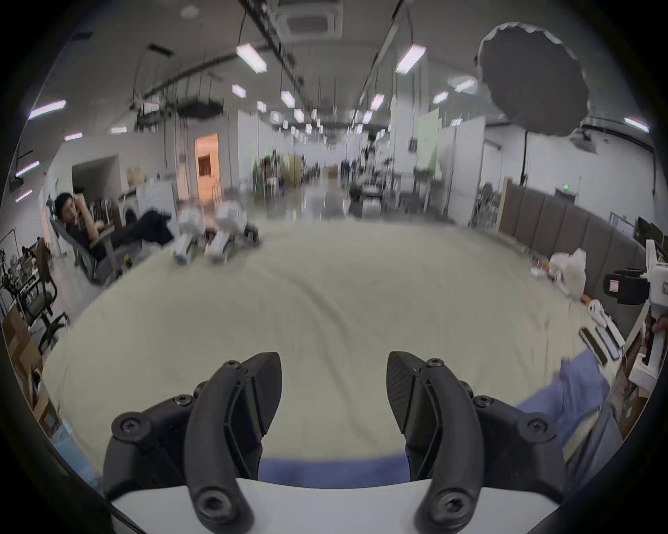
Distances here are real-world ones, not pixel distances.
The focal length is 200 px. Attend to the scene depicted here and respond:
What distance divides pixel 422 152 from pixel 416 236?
3.848 metres

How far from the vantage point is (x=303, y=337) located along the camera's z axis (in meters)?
0.335

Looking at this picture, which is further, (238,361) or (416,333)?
(416,333)

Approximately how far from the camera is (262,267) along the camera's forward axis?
1.837 feet

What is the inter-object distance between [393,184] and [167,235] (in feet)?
13.804

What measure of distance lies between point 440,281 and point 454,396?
51.5 centimetres

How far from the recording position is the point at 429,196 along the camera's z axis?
3.924 m

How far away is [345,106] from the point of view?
5637mm

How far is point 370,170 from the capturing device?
12.291ft

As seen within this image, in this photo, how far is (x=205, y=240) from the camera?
0.728 m

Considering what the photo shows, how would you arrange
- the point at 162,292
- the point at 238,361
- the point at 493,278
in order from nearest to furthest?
the point at 238,361 → the point at 162,292 → the point at 493,278

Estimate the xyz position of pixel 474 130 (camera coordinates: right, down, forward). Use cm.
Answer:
(205.4, -202.0, 194.8)

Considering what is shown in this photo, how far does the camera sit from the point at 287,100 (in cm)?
538.1

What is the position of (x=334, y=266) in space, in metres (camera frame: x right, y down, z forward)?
(0.001, -0.004, 0.574)

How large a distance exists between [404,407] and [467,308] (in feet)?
1.406

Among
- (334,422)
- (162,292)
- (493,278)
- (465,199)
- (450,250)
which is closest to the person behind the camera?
(334,422)

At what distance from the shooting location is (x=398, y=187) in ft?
12.206

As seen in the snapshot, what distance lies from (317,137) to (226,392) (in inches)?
304.05

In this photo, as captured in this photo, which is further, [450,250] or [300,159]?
[300,159]

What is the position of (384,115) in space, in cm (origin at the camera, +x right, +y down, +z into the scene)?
(181.2, -551.6, 560.7)

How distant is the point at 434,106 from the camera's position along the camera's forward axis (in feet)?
15.605

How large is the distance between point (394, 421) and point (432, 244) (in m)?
0.719

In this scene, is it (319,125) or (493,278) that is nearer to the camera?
(493,278)
